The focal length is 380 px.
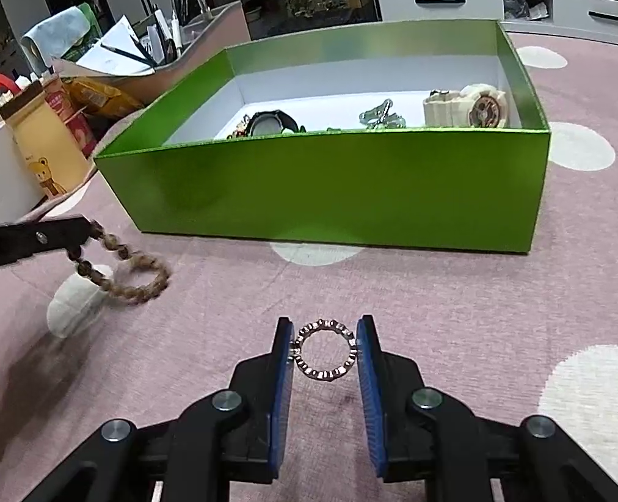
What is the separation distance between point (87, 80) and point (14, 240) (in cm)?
37.6

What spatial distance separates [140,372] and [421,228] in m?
0.170

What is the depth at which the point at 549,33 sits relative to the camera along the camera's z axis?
124.1 cm

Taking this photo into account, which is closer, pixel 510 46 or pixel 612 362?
pixel 612 362

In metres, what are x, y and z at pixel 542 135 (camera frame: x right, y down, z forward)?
(0.093, -0.045, 0.125)

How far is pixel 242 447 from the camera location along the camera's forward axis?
67 mm

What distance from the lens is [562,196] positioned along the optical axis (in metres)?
0.194

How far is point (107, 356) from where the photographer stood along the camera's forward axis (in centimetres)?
20.0

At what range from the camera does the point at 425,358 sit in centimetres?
15.5

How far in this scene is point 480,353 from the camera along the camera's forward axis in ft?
0.487

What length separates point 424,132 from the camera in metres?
0.143

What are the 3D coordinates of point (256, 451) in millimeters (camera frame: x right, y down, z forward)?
(-11, 40, 66)

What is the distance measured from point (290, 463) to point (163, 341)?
0.338 feet

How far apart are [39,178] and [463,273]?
448 mm

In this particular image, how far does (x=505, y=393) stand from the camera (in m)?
0.133

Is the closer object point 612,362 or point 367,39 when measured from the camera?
point 612,362

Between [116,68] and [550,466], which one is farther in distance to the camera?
[116,68]
